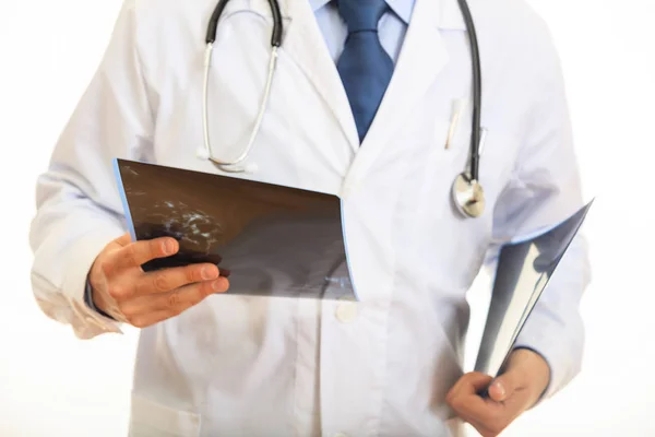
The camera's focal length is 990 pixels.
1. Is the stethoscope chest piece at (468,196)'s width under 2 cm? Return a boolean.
false
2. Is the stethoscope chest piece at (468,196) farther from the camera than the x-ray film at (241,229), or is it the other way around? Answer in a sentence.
Of the pair the stethoscope chest piece at (468,196) and the x-ray film at (241,229), the one farther out is the stethoscope chest piece.
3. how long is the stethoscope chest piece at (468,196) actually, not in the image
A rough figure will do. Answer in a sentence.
The object referred to as the stethoscope chest piece at (468,196) is roughly 2 in long.
